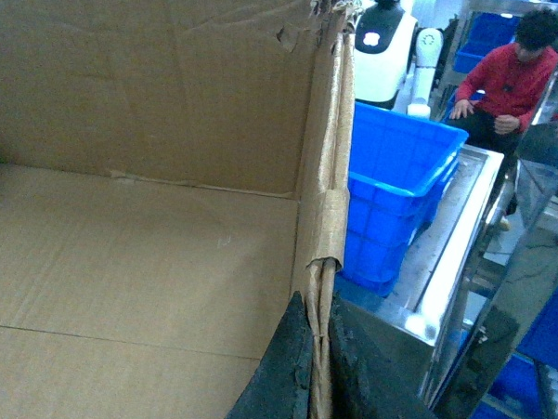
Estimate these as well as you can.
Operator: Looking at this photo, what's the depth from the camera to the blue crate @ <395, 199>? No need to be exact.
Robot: Estimated at 0.39 metres.
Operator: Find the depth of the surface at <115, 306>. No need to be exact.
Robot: Depth: 0.27 metres.
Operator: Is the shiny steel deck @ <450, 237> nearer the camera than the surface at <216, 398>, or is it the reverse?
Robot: The surface at <216, 398>, it seems.
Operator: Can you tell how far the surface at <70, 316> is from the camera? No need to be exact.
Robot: 0.26 metres, roughly.
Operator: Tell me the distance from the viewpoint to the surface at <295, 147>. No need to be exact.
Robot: It's roughly 0.28 metres from the lens.
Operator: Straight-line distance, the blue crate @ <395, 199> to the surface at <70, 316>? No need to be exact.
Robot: 0.31 metres
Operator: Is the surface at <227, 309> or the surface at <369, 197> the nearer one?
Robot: The surface at <227, 309> sits closer.
